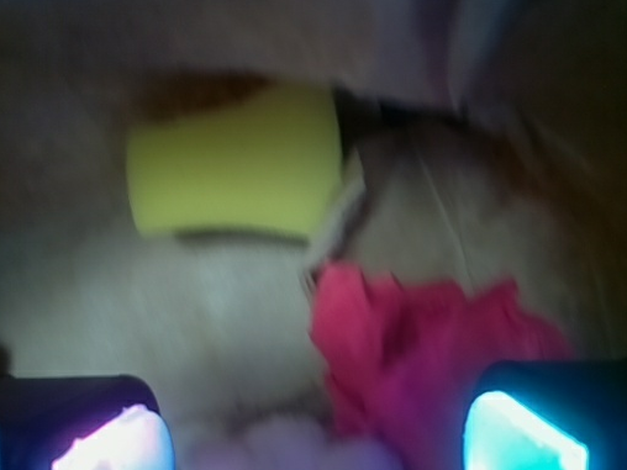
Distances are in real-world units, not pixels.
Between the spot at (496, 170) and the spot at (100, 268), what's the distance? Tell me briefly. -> Around 12.3 centimetres, point to point.
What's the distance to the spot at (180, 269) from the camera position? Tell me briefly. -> 12.3 centimetres from the camera.
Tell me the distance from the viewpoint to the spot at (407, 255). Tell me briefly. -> About 12.4 centimetres.
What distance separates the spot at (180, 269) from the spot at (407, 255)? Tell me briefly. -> About 6.9 centimetres apart.
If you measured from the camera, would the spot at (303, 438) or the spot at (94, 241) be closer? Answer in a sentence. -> I'd say the spot at (303, 438).
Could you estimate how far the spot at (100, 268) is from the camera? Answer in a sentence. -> It's roughly 12.2 centimetres from the lens.
